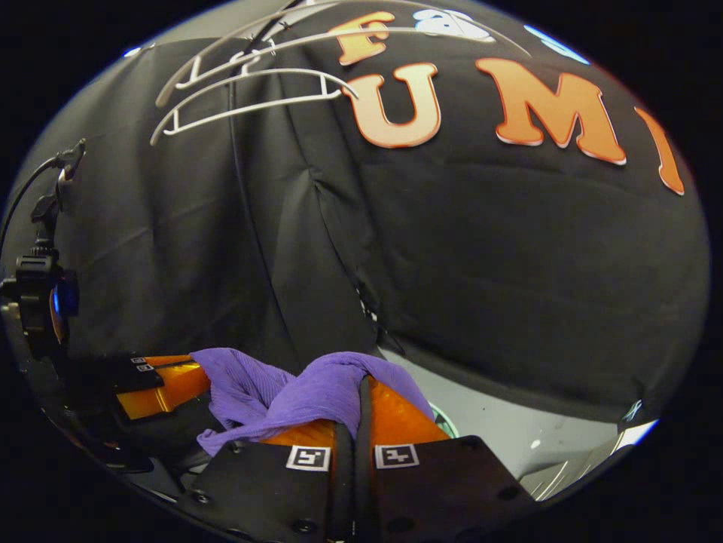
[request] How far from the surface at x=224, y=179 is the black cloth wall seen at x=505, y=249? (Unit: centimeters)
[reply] ~87.7 centimetres
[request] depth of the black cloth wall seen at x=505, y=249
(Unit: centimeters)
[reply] ~56.9 centimetres
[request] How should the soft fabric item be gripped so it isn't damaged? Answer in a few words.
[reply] Gently, without pulling or snagging
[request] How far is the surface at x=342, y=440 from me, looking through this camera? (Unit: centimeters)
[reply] ~7.2 centimetres
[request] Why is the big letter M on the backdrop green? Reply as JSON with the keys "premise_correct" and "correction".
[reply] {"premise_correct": false, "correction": "The big letter M is orange, not green."}
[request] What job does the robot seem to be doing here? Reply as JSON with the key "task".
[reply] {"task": "handling a purple cloth with grippers, possibly to hang it up"}
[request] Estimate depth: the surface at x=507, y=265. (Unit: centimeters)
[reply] ~58.7 centimetres
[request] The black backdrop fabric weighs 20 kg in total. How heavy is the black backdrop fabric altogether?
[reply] The black backdrop fabric weighs 20 kg in total.
